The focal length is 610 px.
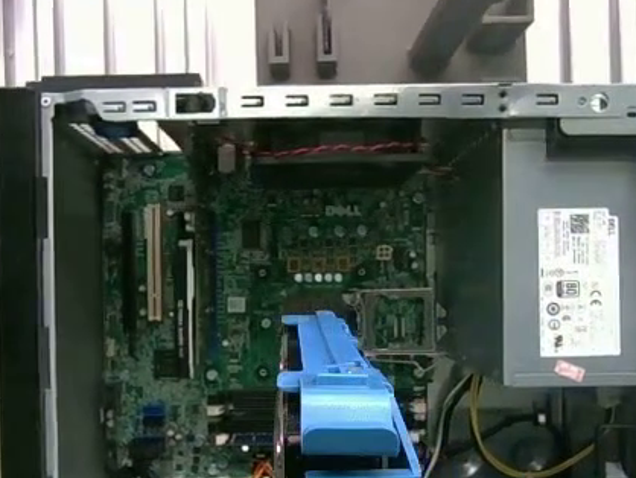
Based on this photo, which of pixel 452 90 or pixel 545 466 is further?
pixel 545 466

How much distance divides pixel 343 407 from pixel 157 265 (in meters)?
0.347

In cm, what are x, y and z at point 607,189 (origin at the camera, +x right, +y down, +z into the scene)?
(15.2, -2.6, 32.4)

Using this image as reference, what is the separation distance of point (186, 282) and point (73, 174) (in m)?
0.097

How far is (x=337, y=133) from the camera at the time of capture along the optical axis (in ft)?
1.038

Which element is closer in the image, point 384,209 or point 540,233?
point 540,233

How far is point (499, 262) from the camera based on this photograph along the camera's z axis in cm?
32.6

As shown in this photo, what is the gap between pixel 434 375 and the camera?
464mm

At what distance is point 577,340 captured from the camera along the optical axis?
1.046 ft

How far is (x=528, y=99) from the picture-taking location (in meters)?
0.312

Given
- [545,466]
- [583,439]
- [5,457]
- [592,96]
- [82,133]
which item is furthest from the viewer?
[545,466]

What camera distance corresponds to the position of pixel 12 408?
28.9cm

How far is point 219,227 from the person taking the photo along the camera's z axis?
0.455m

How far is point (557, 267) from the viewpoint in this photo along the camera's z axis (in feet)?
1.053

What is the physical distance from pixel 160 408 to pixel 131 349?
49 millimetres

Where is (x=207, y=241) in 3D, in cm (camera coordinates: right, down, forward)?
(-7.7, 0.2, 41.9)

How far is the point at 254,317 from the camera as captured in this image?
1.484 feet

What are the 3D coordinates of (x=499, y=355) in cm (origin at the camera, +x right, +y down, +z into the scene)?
(9.7, 6.3, 32.4)

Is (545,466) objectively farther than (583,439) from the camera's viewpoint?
Yes

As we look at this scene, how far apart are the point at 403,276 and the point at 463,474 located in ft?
0.526

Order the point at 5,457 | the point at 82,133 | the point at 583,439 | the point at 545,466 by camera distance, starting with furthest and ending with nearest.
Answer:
the point at 545,466 → the point at 583,439 → the point at 82,133 → the point at 5,457

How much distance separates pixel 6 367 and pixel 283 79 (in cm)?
29.3

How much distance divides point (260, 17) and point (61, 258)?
10.13 inches
